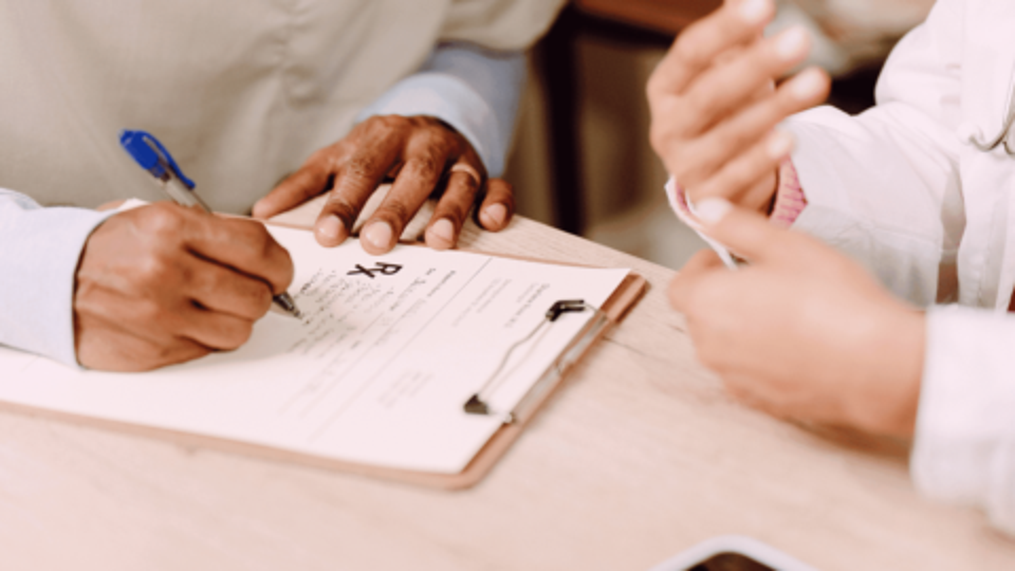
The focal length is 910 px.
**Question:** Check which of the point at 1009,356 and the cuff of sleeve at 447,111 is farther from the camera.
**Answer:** The cuff of sleeve at 447,111

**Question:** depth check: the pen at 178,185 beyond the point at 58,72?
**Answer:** No

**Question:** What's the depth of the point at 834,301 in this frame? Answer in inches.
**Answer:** 11.8 in

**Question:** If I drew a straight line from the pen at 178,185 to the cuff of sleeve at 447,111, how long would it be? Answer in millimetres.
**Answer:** 202 mm

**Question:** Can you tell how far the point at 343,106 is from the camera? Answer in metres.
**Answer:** 0.644 m

